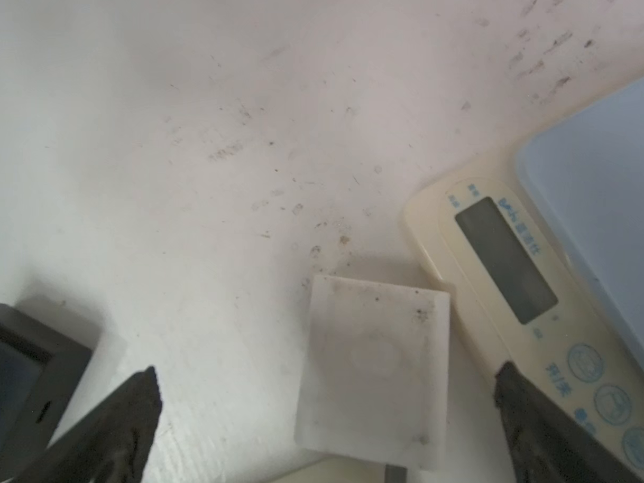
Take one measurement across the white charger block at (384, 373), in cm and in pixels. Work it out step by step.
Real size: about 5.3 cm
Opposite edges: (304, 364), (447, 381)
Apparent size = sqrt((447 - 304)^2 + (381 - 364)^2) = 144 px
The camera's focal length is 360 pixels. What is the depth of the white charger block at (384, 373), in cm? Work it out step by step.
Distance = focal length * real size / apparent size = 360 * 5.3 / 144 = 13.2 cm
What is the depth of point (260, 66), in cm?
20.4
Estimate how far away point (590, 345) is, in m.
0.137
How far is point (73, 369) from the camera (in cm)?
15.6
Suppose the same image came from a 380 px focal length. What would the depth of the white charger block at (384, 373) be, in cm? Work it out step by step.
Distance = focal length * real size / apparent size = 380 * 5.3 / 144 = 14.0 cm
